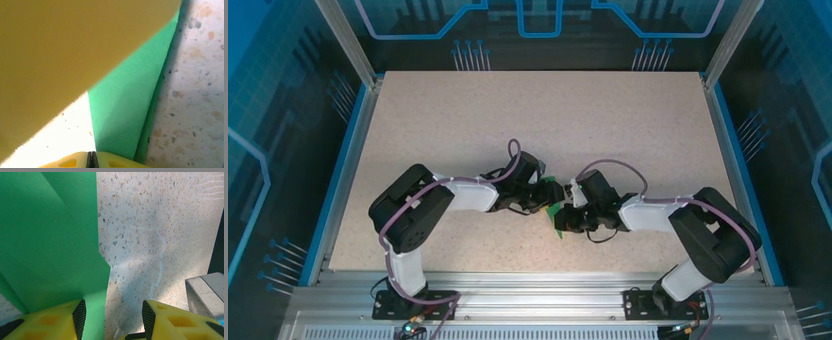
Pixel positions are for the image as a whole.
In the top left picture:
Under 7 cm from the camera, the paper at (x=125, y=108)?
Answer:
no
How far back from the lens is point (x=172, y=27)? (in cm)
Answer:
7.2
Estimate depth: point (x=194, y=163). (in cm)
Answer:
7.8
